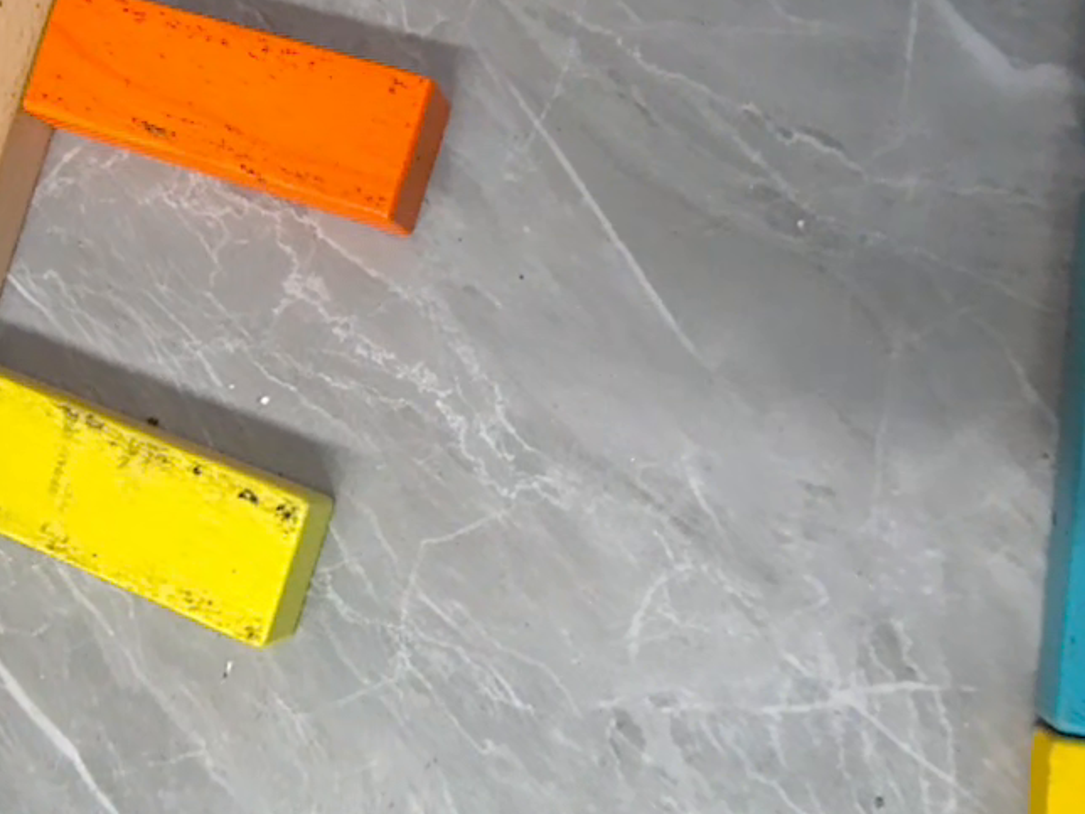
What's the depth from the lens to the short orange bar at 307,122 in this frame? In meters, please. Depth: 0.233 m.
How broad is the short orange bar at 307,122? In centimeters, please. Best guess: 2.9 cm.
